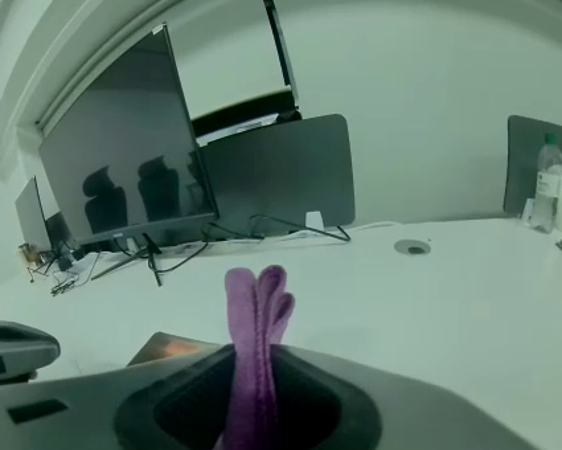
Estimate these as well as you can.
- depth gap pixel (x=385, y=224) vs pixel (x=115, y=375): 41.4 centimeters
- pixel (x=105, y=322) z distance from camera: 25.4 centimeters
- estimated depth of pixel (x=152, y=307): 28.6 centimeters
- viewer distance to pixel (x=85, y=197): 38.8 centimeters
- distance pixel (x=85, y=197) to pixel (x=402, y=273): 72.5 centimeters
